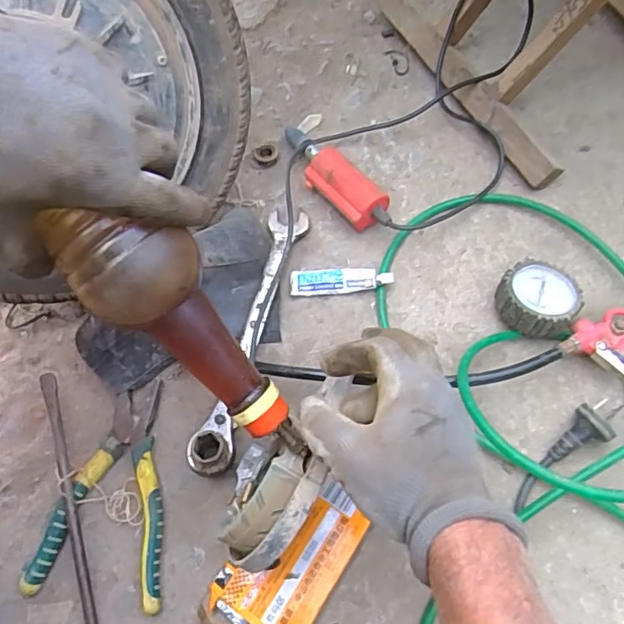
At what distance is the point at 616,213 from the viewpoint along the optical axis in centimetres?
57.6

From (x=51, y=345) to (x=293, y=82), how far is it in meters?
0.404

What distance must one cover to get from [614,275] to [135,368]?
0.476 metres

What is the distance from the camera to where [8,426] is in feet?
1.610

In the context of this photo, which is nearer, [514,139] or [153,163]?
[153,163]

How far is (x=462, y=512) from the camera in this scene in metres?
0.267

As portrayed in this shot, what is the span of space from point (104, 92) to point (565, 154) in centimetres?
52.5

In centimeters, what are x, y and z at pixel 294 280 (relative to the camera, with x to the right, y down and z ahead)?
(-1.8, -3.2, 53.4)

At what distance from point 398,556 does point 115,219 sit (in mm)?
346

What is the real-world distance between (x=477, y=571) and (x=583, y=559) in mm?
267

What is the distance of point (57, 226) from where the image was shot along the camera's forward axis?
0.285 metres

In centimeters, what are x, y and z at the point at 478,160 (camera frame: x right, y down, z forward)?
(18.5, -16.7, 59.5)

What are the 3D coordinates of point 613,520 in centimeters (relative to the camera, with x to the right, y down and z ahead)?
(25.7, 17.7, 45.6)

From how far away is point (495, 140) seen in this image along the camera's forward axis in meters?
0.598

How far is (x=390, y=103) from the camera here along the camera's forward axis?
2.078 feet

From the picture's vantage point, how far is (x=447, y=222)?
564 millimetres

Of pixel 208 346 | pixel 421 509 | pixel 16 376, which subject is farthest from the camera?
pixel 16 376

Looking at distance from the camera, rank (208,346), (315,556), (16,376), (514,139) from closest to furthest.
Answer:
(208,346) → (315,556) → (16,376) → (514,139)

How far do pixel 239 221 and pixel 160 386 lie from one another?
18.0 centimetres

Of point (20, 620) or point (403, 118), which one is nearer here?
point (20, 620)

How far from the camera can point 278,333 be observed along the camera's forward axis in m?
0.516

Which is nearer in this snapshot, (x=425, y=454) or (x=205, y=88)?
(x=425, y=454)

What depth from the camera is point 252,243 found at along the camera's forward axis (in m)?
0.533
